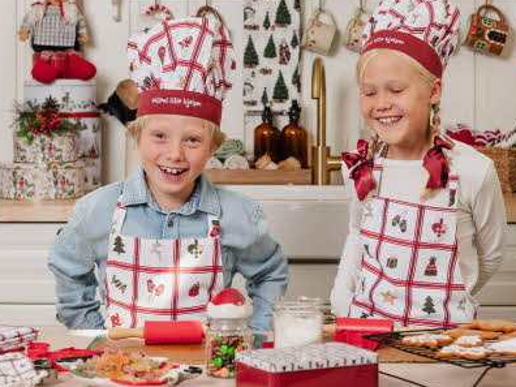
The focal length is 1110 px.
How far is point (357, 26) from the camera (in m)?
3.297
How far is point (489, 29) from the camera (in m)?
3.295
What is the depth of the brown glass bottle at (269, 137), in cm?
330.9
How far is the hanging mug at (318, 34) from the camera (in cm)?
331.4
